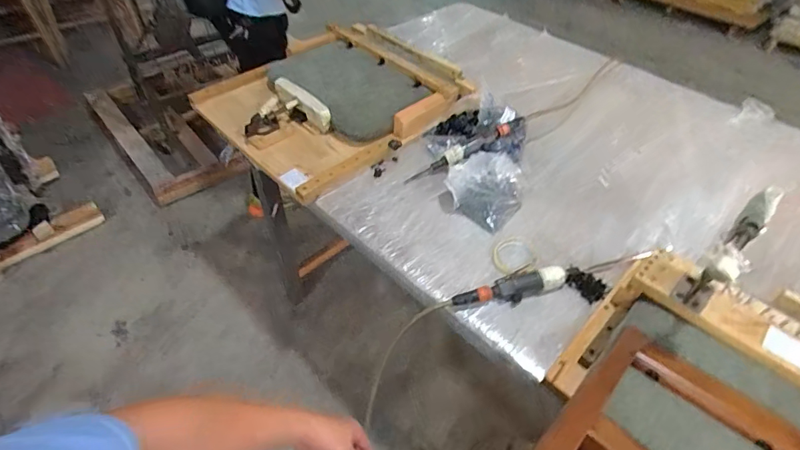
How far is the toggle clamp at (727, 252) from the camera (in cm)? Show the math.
Edge pixels: (779, 187), (688, 303)
Real size across the view ≈ 21.9 cm
Apparent size = sqrt((779 - 688)^2 + (303 - 187)^2) = 147 px
Focal length ≈ 450 px
Distance = focal length * real size / apparent size = 450 * 21.9 / 147 = 67.0 cm
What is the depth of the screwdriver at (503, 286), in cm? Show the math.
Edge pixels: (451, 307), (567, 269)
Real size across the view ≈ 23.0 cm
Apparent size = sqrt((567 - 451)^2 + (307 - 269)^2) = 122 px
Distance = focal length * real size / apparent size = 450 * 23.0 / 122 = 84.8 cm
